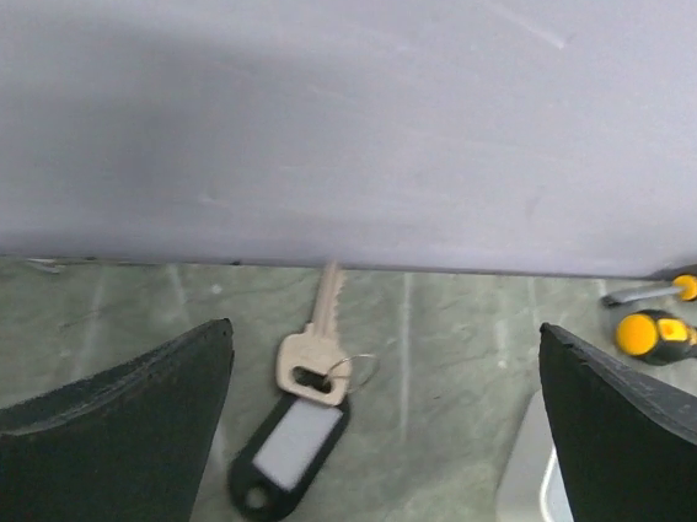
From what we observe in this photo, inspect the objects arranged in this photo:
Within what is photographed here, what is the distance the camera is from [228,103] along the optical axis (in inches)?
4.45

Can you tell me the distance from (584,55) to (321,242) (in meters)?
0.101

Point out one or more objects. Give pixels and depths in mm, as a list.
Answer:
- black-tagged key (305, 359): 173 mm
- back wall (378, 119): 127 mm

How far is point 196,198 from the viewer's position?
144 mm

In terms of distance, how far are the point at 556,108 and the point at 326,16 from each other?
0.071 meters

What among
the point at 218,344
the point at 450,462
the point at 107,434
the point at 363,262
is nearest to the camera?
the point at 107,434

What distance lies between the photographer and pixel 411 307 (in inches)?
8.20

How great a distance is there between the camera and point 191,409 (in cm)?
12.5

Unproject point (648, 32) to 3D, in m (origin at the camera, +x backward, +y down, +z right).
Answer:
(-0.113, -0.052, 0.067)

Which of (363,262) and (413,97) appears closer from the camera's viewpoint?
(413,97)

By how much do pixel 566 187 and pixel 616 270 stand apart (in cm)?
15.5

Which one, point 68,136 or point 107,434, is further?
point 68,136

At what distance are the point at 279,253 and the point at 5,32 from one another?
0.350 ft

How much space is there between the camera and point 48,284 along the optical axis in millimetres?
144

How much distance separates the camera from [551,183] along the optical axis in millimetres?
178

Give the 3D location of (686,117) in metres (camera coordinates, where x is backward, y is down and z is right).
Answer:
(-0.152, -0.044, 0.103)

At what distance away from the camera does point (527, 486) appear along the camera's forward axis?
18.1 cm

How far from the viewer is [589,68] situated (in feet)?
0.399
